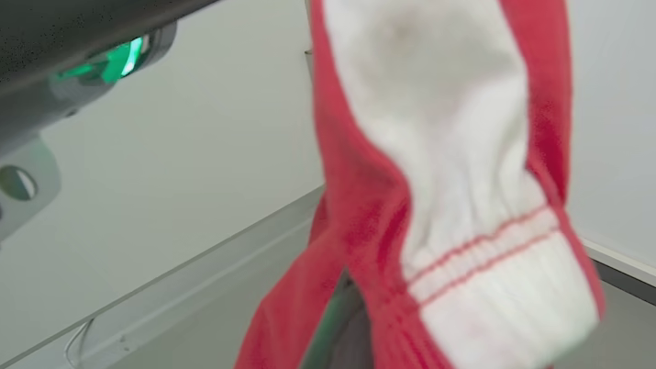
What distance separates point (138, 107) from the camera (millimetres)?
About 700 millimetres.
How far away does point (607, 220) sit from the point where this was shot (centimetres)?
Maybe 68.9 centimetres.
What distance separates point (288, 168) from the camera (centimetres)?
Roughly 89.0 centimetres.
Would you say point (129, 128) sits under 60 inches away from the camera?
yes
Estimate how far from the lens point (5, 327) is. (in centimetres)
About 67.8 centimetres.
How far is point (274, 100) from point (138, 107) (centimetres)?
Looks like 22.8 centimetres.
